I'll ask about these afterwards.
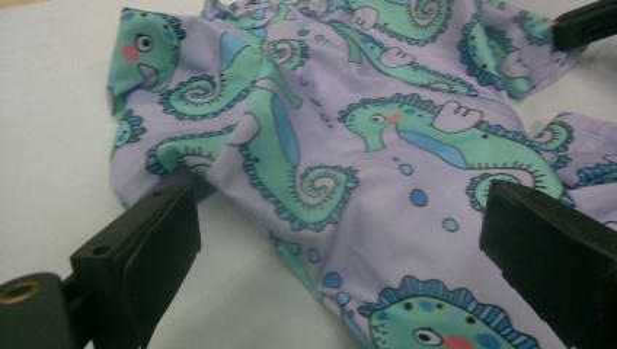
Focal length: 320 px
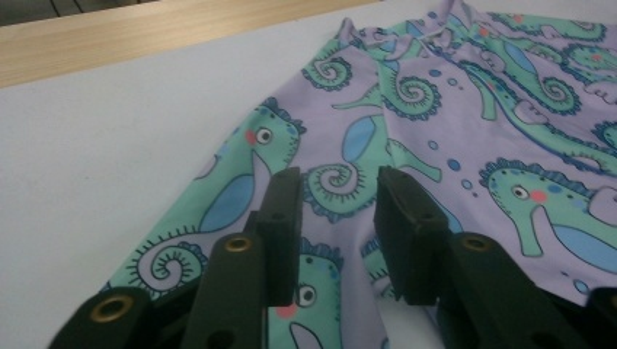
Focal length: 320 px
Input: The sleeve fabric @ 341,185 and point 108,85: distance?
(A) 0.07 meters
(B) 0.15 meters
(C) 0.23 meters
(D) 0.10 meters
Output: (B) 0.15 meters
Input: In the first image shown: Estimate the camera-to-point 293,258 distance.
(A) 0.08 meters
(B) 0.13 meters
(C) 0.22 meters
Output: (B) 0.13 meters
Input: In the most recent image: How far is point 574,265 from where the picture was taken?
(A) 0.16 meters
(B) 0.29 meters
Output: (A) 0.16 meters
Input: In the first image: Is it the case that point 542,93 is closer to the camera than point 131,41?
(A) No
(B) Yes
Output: (A) No
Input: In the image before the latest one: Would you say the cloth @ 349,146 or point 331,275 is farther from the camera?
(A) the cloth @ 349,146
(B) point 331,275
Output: (A) the cloth @ 349,146
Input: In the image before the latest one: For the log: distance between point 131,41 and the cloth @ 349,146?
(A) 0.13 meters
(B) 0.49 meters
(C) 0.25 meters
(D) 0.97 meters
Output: (A) 0.13 meters
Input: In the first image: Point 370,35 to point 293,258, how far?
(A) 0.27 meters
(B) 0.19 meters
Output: (B) 0.19 meters
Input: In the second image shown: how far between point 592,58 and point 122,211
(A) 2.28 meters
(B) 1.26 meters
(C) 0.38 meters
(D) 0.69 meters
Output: (C) 0.38 meters
